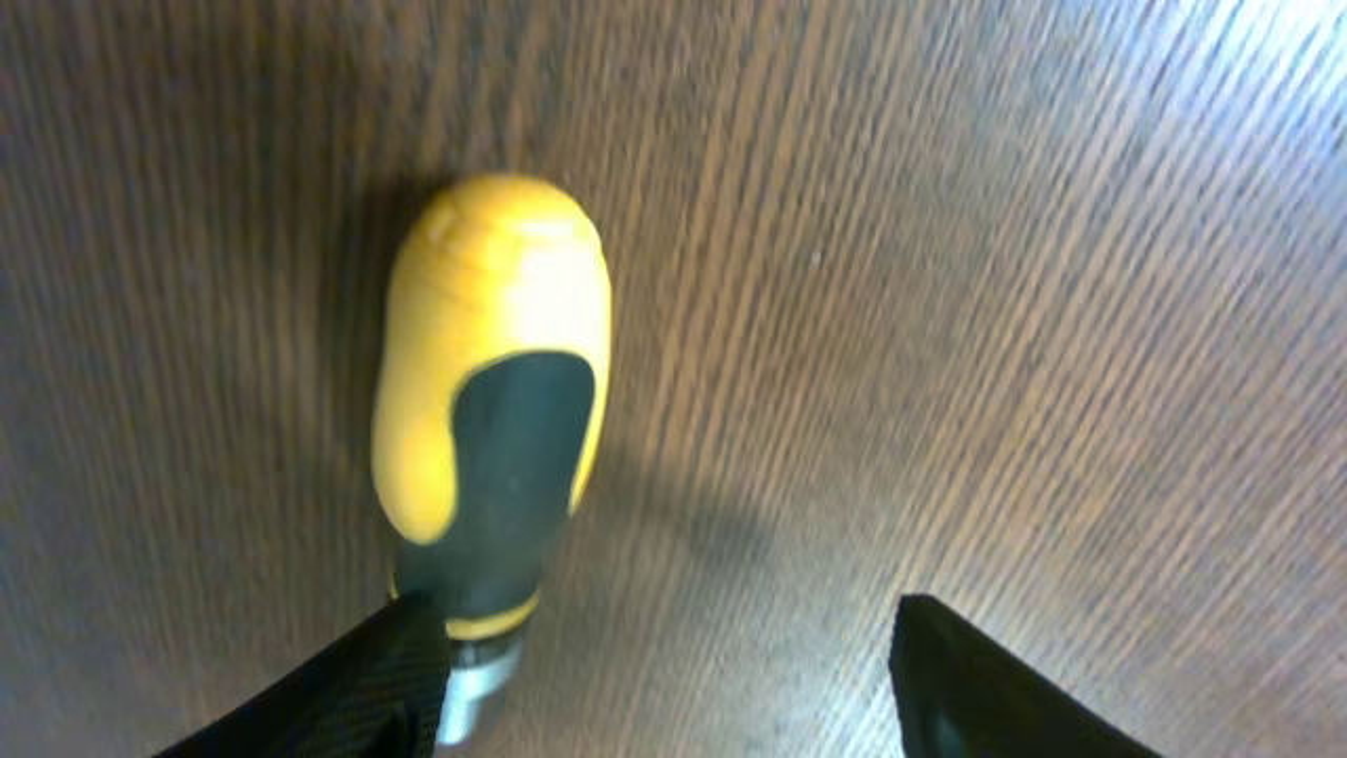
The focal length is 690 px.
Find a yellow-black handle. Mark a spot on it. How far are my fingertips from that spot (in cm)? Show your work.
Where the fingertips would meet: pixel (666, 627), depth ≈ 9.5 cm
Yellow-black handle: pixel (493, 375), depth ≈ 8.5 cm
Ahead = object depth - fingertip depth = 8.5 - 9.5 = -1.0 cm
Right of the fingertips ≈ -2.1 cm
Down from the fingertips ≈ -3.5 cm
Distance = √(ahead² + right² + down²) = √((-1.0)² + (-2.1)² + (-3.5)²) = 4.2 cm
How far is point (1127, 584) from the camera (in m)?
0.122
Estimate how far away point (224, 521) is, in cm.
12.8
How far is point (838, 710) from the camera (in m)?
0.141
